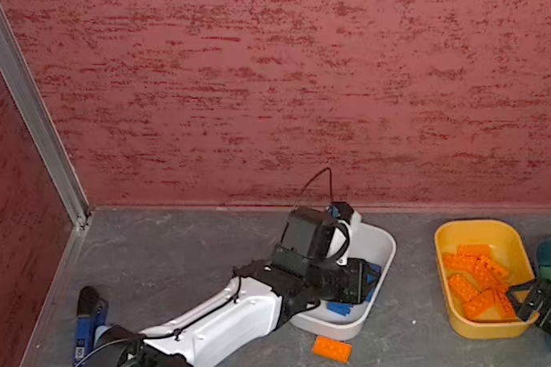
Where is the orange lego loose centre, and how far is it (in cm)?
(481, 267), 112.0 cm
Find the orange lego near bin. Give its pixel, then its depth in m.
(483, 252), 1.152 m
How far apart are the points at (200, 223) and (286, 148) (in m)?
0.250
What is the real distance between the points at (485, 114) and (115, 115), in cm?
69.6
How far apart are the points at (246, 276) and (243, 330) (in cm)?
8.3
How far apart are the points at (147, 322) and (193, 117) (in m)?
0.392
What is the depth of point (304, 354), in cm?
102.2
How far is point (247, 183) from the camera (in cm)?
122.1
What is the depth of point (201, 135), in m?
1.120
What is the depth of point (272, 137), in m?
1.120
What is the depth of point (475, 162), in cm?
117.2
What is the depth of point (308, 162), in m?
1.175
